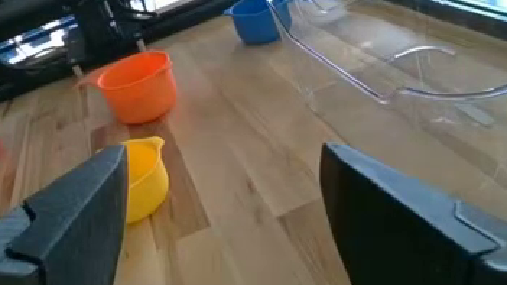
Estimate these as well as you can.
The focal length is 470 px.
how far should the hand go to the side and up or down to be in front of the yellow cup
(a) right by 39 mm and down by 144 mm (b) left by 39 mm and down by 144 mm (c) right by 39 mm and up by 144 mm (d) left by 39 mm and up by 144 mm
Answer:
b
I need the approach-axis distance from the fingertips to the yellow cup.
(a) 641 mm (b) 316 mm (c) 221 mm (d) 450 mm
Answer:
c
